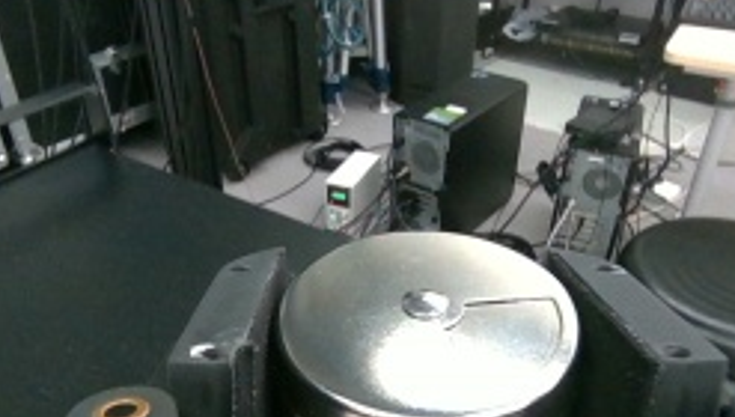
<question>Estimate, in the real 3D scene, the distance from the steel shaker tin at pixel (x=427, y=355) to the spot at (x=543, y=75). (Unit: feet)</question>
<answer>9.3</answer>
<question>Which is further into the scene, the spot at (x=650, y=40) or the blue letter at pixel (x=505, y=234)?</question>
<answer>not in this picture</answer>
